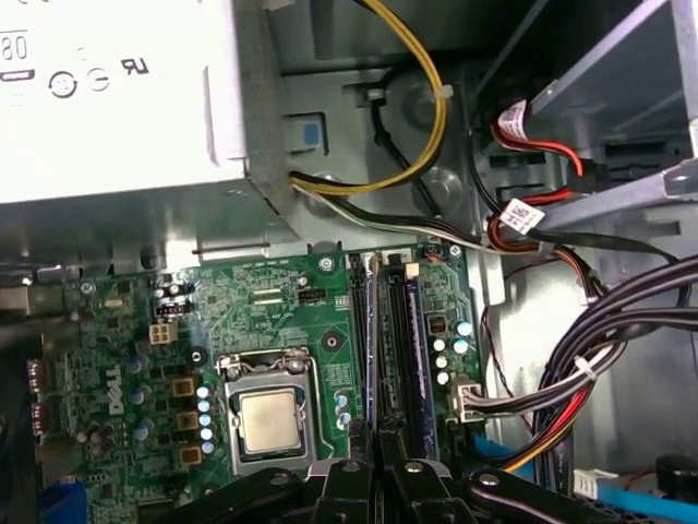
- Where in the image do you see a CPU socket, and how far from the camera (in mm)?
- 267,419, 231 mm
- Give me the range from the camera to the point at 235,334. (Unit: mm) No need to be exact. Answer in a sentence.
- It's about 239 mm away.
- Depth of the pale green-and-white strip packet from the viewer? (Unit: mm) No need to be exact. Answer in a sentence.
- I can't tell, because I don't see any pale green-and-white strip packet.
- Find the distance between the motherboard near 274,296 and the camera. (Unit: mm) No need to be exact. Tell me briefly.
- 240 mm.
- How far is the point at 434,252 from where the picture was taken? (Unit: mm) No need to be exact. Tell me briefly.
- Estimated at 236 mm.
